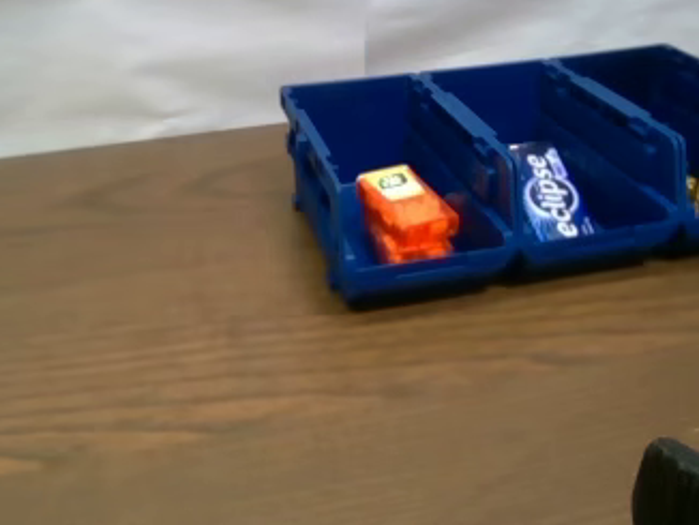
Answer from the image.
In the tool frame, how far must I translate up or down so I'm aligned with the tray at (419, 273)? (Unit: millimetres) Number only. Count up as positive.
-120
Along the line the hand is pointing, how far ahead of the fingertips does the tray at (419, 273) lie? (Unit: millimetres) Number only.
261
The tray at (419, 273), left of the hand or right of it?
right
